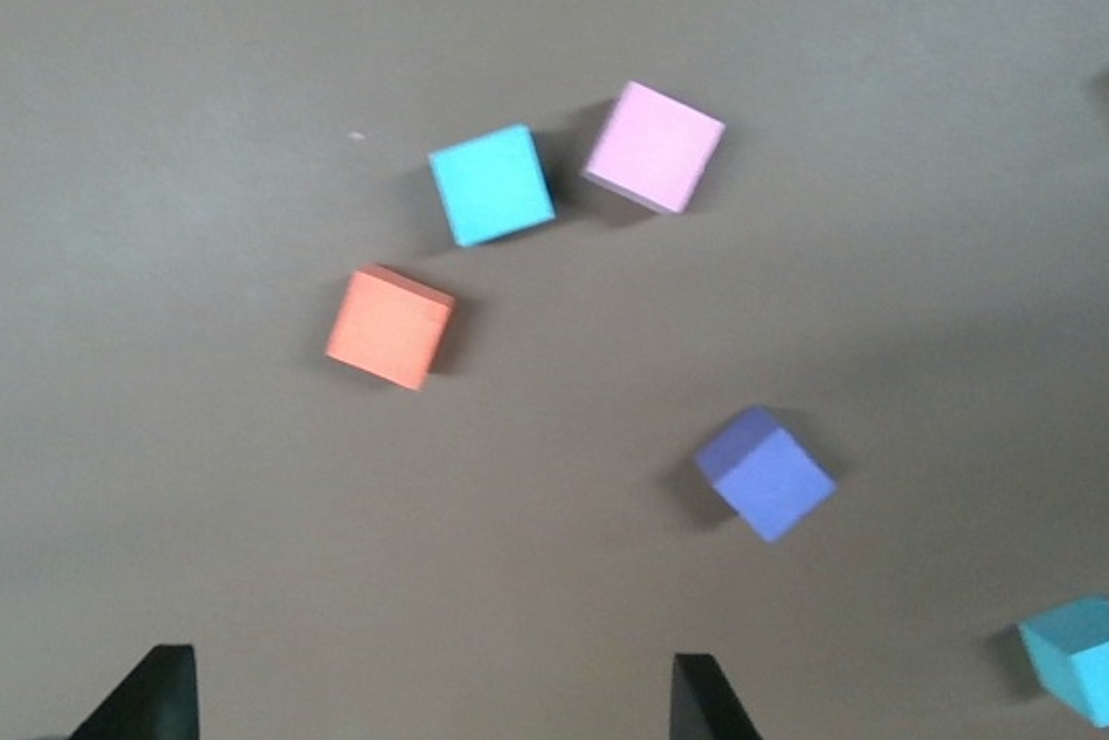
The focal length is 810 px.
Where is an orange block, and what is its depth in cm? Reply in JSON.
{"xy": [392, 317], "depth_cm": 52.1}
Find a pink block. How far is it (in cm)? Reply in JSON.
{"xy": [653, 151], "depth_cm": 49.2}
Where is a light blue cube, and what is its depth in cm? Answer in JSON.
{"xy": [490, 180], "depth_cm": 50.1}
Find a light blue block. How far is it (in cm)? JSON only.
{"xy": [755, 463], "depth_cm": 53.5}
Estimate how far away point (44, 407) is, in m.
0.60
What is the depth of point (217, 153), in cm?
55.8
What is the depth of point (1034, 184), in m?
0.55
